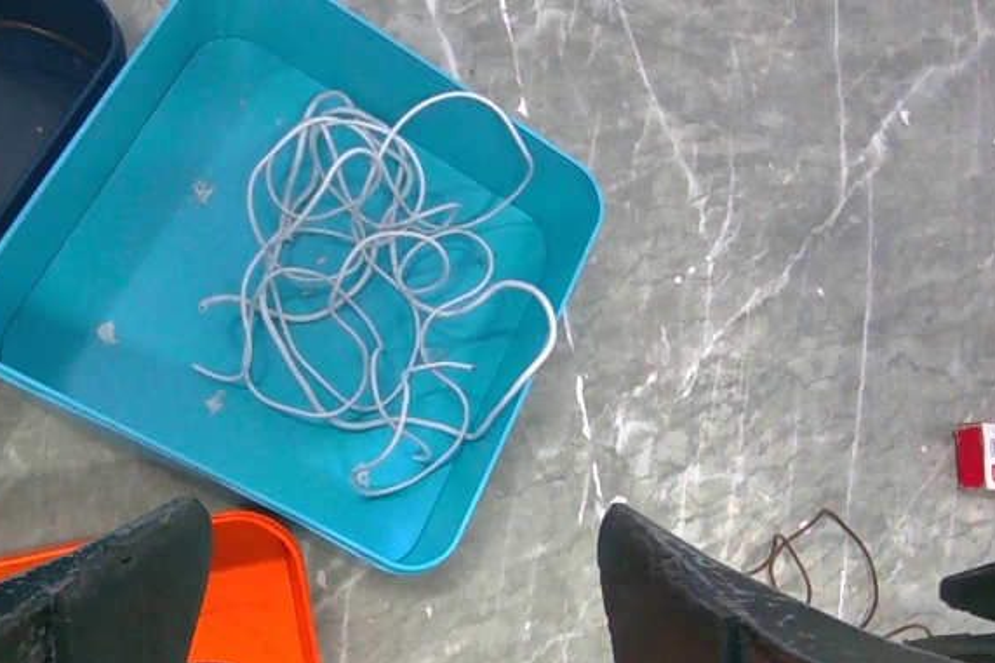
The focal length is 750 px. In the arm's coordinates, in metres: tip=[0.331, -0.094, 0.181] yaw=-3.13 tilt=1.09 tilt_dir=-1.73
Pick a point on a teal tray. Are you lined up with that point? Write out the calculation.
Teal tray: at (89, 329)
Going straight down, the gripper lands at: (311, 529)
Gap right in the image ≈ -0.082 m
Gap up in the image ≈ 0.078 m
Image right, in the arm's axes = (cos(yaw), sin(yaw)) = (cos(-3.13), sin(-3.13)) = (-1.000, -0.012)
Image up, in the arm's axes = (-sin(yaw), cos(yaw)) = (0.012, -1.000)
Move = gap right × image right + gap up × image up = -0.082 × (-1.000, -0.012) + 0.078 × (0.012, -1.000) = (0.083, -0.077) m
Goal = tip + move = (0.331, -0.094) + (0.083, -0.077) = (0.414, -0.171) m
Length of the move = √(0.083² + (-0.077)²) = 0.113 m
Lined up (within 0.02 m)? 0.113 ≥ 0.02, so no
